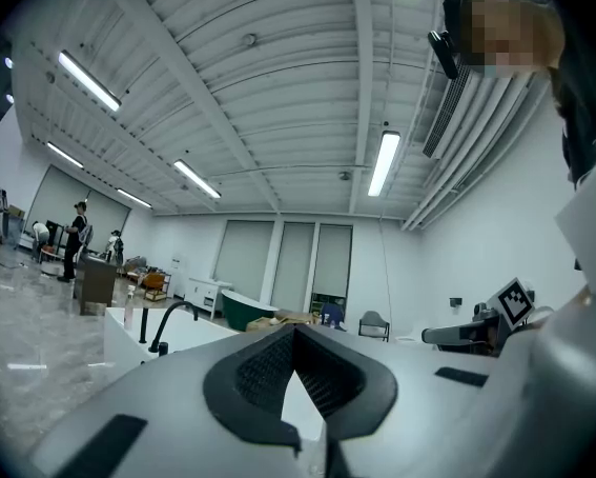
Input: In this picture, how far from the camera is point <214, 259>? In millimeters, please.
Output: 3995 millimeters
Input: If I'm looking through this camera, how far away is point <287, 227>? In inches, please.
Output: 158.4 inches
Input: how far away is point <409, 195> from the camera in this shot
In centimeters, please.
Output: 270.9 centimeters
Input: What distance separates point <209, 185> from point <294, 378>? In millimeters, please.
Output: 3290 millimeters
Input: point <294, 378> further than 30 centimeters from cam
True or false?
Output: true
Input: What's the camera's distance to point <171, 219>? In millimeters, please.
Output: 4834 millimeters
